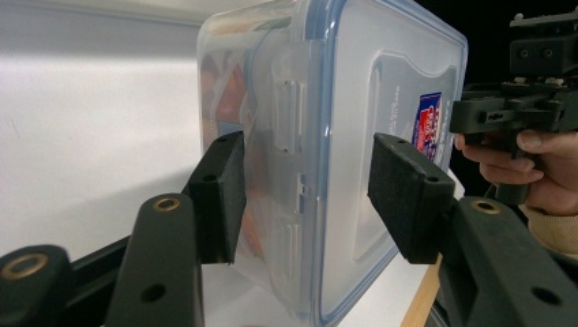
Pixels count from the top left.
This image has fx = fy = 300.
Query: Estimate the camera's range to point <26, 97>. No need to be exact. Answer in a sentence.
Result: Looking through the camera, point <26, 97> is about 15 cm away.
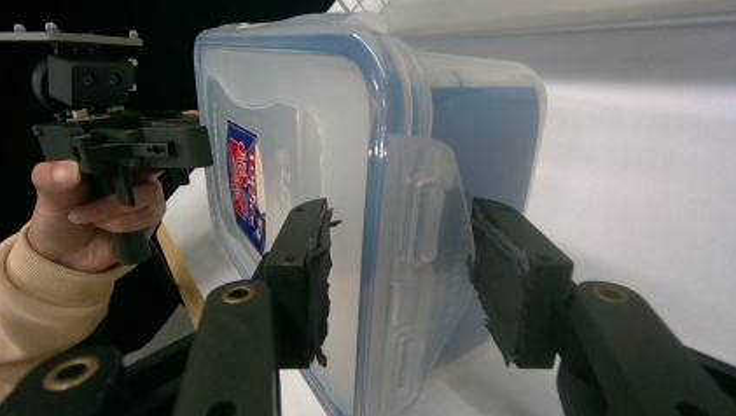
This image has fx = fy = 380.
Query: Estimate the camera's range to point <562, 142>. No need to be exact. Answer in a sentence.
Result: Looking through the camera, point <562, 142> is about 20 cm away.
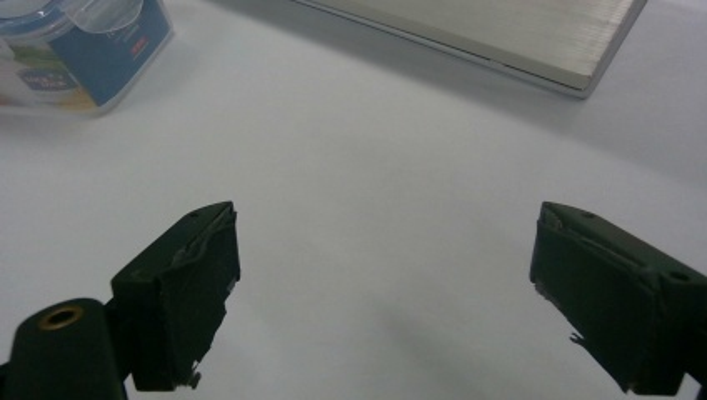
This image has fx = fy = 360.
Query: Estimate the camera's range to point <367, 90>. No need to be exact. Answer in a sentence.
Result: Looking through the camera, point <367, 90> is about 24 cm away.
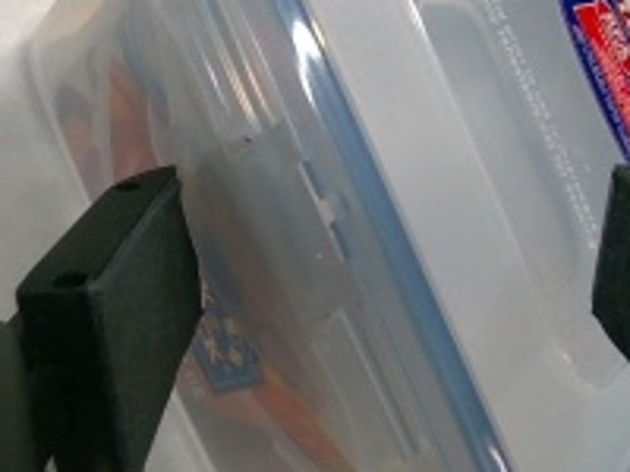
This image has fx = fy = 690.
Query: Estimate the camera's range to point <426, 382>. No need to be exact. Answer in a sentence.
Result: Looking through the camera, point <426, 382> is about 8 cm away.
